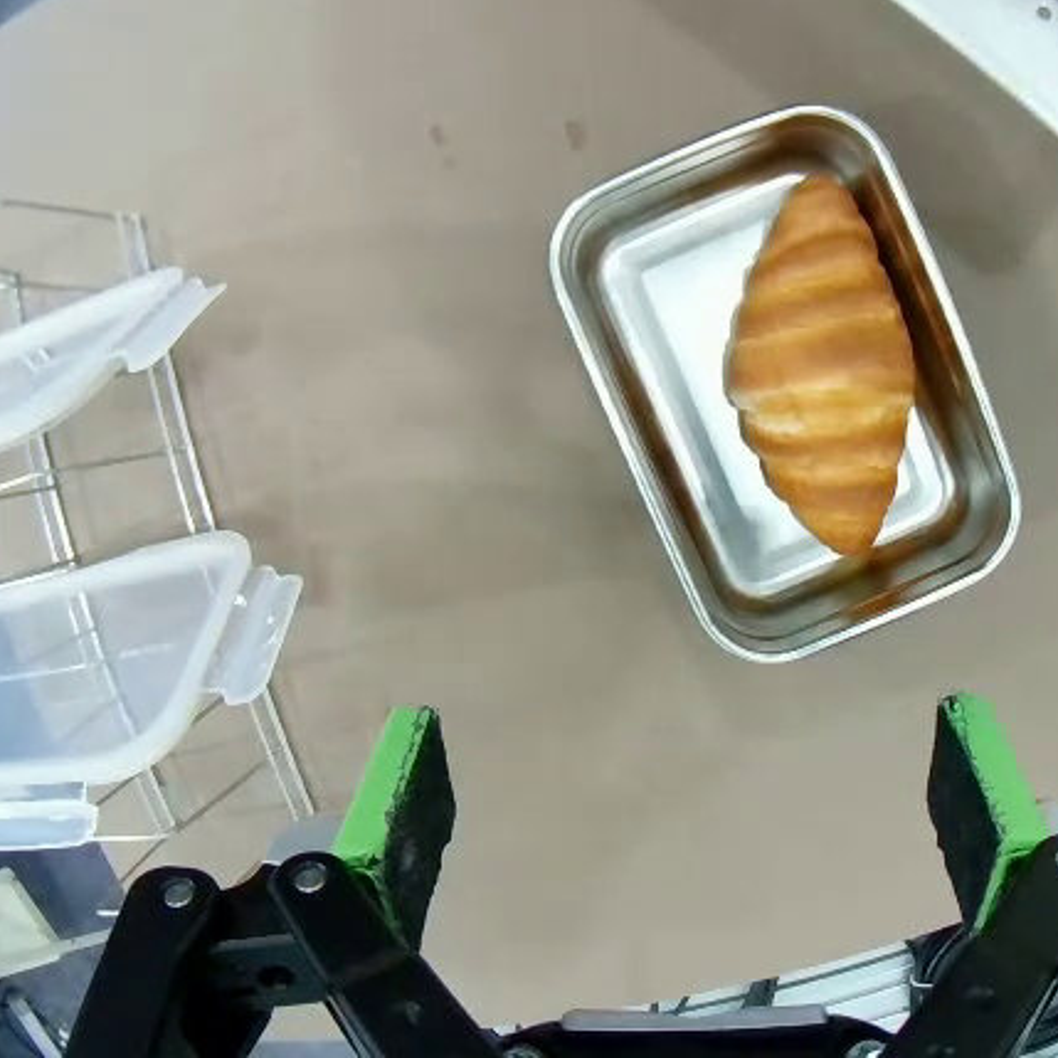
The croissant at pixel (822, 348): how wide? Round it.

Roughly 3 inches

How long is the croissant at pixel (822, 348) in reality? Round it.

Roughly 5 inches

Estimate how far from the lens the croissant at pixel (822, 348) is. Round it.

Roughly 13 inches

